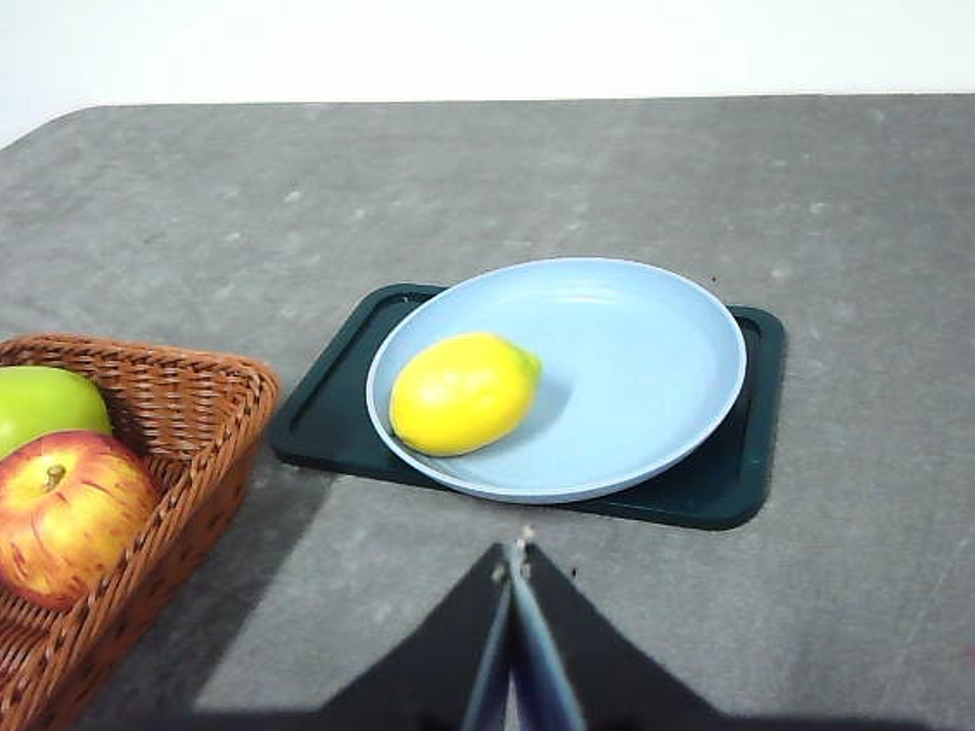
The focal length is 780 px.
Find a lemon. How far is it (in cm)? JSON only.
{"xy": [462, 391], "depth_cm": 36.7}
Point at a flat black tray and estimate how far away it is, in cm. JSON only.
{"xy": [733, 476], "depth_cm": 37.0}
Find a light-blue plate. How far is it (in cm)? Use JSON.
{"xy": [656, 363], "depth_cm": 42.7}
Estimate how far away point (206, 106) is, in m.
0.889
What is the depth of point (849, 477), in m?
0.367
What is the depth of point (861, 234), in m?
0.515
